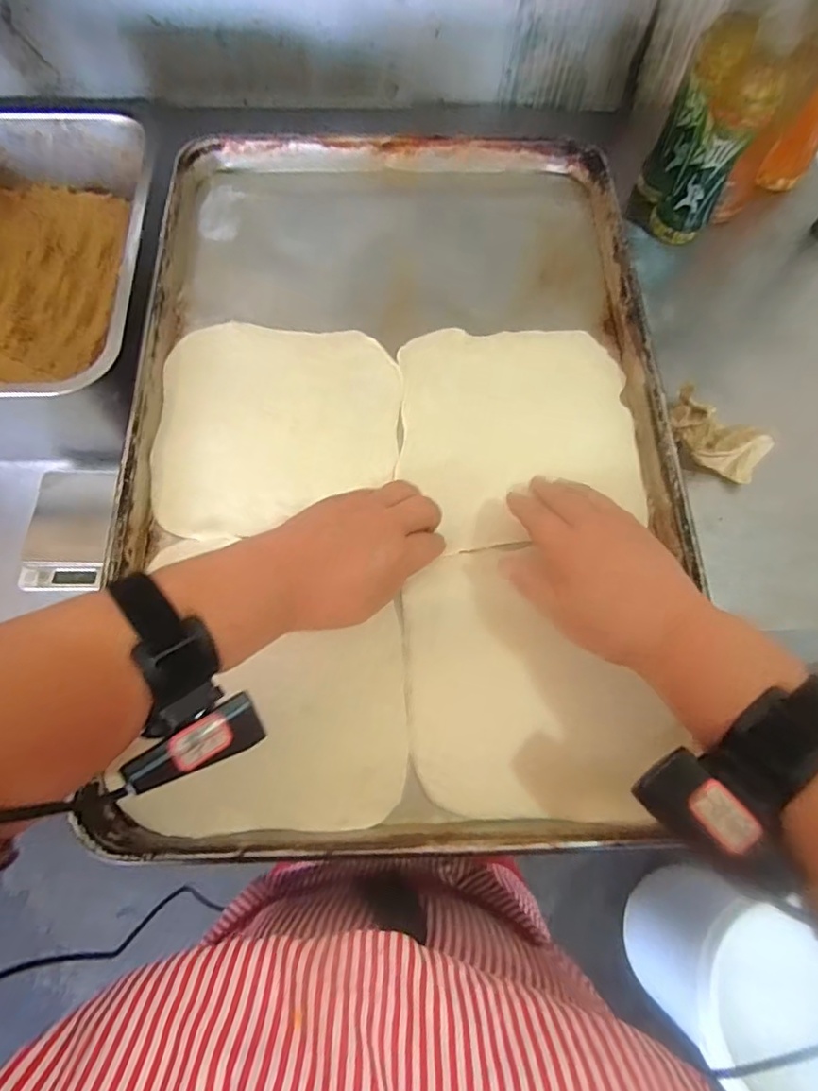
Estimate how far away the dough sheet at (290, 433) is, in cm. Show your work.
Opposite edges: (154, 436), (398, 436)
Physical span ~ 19.1 cm
Apparent span = 398 - 154 = 244 px
Focal length ~ 550 px
Depth = focal length * physical span / apparent span = 550 * 19.1 / 244 = 43.1 cm
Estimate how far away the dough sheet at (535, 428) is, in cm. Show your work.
Opposite edges: (395, 468), (640, 467)
Physical span ~ 19.7 cm
Apparent span = sqrt((640 - 395)**2 + (468 - 467)**2) = 245 px
Depth = focal length * physical span / apparent span = 550 * 19.7 / 245 = 44.2 cm
